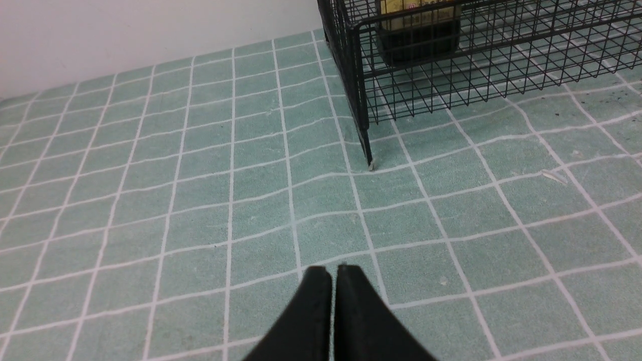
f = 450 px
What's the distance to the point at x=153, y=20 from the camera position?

Around 54.9 cm.

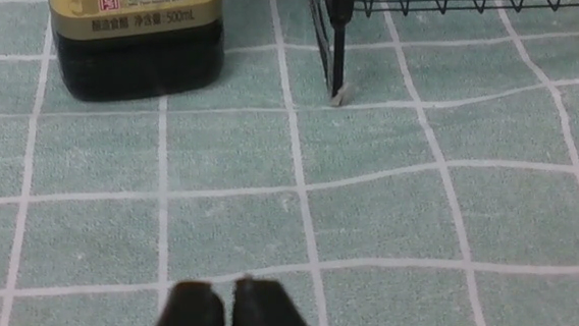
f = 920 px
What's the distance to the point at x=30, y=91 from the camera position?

Around 34.7 cm.

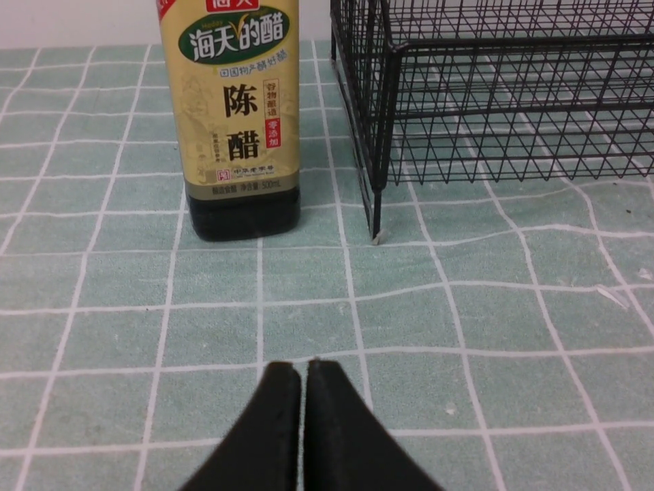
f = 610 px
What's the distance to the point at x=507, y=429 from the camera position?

Around 27.2 cm.

